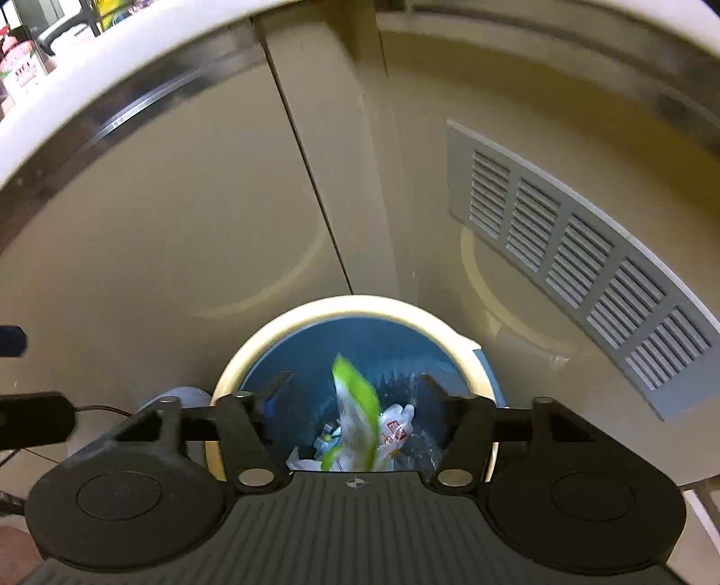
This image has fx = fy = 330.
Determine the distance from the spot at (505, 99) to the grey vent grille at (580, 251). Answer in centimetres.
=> 9.7
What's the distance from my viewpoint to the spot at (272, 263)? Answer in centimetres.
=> 35.2
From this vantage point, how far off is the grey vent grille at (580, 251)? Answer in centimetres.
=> 16.6
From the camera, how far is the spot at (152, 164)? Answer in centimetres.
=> 21.5
